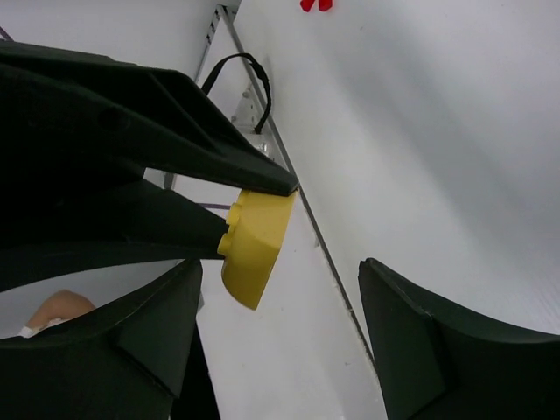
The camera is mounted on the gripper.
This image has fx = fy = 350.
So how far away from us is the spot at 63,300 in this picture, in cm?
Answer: Close to 105 cm.
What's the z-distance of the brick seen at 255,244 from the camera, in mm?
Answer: 123 mm from the camera.
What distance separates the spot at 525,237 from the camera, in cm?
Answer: Close to 28 cm.
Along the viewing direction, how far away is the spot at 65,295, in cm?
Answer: Looks like 107 cm.
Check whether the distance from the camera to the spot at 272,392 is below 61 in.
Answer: yes
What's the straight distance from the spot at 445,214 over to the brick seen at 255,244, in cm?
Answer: Roughly 27 cm.
